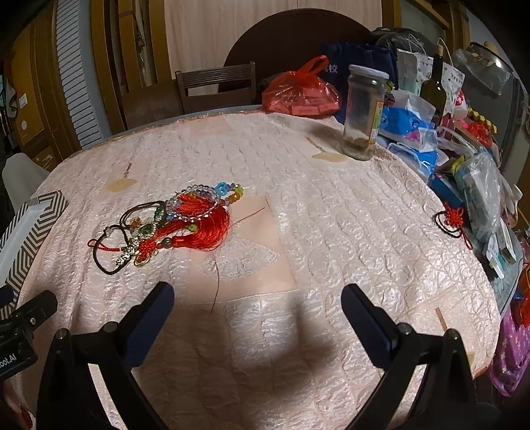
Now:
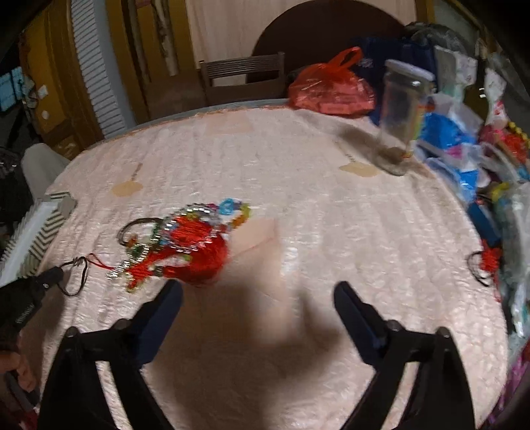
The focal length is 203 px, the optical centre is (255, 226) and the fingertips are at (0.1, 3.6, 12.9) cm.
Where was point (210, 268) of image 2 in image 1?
[215, 234]
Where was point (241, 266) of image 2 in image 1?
[242, 230]
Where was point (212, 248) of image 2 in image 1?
[216, 217]
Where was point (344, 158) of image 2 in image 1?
[316, 149]
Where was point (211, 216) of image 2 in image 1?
[211, 193]
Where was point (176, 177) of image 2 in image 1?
[168, 171]
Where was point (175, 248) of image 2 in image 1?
[183, 220]
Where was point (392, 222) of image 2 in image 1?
[362, 193]
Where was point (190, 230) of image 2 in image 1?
[194, 204]
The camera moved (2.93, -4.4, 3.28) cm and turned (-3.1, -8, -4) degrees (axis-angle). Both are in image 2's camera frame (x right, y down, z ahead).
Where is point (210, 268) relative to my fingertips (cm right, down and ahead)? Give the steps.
In image 1: (215, 234)
Lens distortion: small
Corrected for the turn = (215, 234) rotated by (3.1, 8, 4) degrees = (244, 221)
Shift in y = 221 - 268 = -47 px
Pixels from centre = 221 - 226 = -5 px
Depth = (focal length * move down - pixels from centre * move ahead) / shift = (203 * (-4.4) - (-5) * 3.28) / (-47) = (-893.2 - (-16.4)) / (-47) = -876.8 / (-47) = 18.7 cm
Right of the camera: about -4.3 cm
Down from the camera: about 4.0 cm
Offset = (right, down, depth) - fingertips = (-4.3, 4.0, 18.7) - (0.1, 3.6, 12.9) = (-4.4, 0.4, 5.8) cm
Would closing now pinch that exact spot? no
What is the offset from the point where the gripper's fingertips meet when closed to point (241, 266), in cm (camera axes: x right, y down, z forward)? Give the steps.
In image 1: (242, 230)
Lens distortion: small
Corrected for the turn = (242, 230) rotated by (3.1, 8, 4) degrees = (271, 219)
Shift in y = 219 - 266 = -47 px
Pixels from centre = 219 - 226 = -7 px
Depth = (focal length * move down - pixels from centre * move ahead) / shift = (203 * (-4.4) - (-7) * 3.28) / (-47) = (-893.2 - (-22.96)) / (-47) = -870.24 / (-47) = 18.5 cm
Right of the camera = (x - centre x) * depth / focal length = (241 - 255) * 18.5 / 203 = -1.3 cm
Down from the camera = (y - centre y) * depth / focal length = (266 - 226) * 18.5 / 203 = 3.6 cm
Offset = (right, down, depth) - fingertips = (-1.3, 3.6, 18.5) - (0.1, 3.6, 12.9) = (-1.4, 0.0, 5.6) cm
Would closing now pinch that exact spot? no
